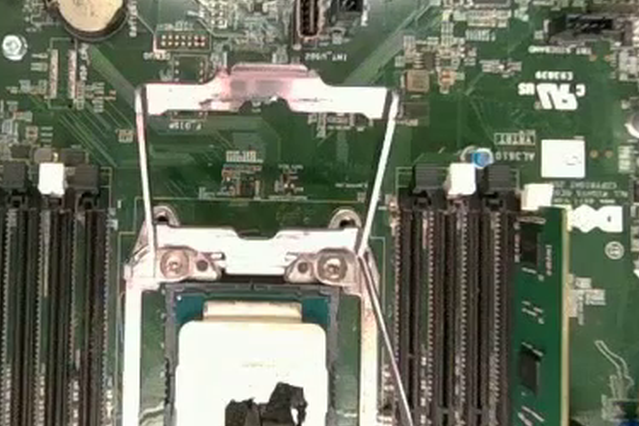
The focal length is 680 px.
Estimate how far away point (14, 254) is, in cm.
20.2
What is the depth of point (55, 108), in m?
0.208
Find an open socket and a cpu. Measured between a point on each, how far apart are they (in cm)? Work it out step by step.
Open socket: pixel (167, 385), depth: about 19.9 cm
Cpu: pixel (253, 365), depth: about 19.5 cm
Gap across the image: about 2.6 cm
Depth gap = 19.9 - 19.5 = 0.4 cm
Straight-line distance = sqrt(gap across the image^2 + depth gap^2) = sqrt(2.6^2 + 0.4^2) = 2.6 cm
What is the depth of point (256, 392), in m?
0.190
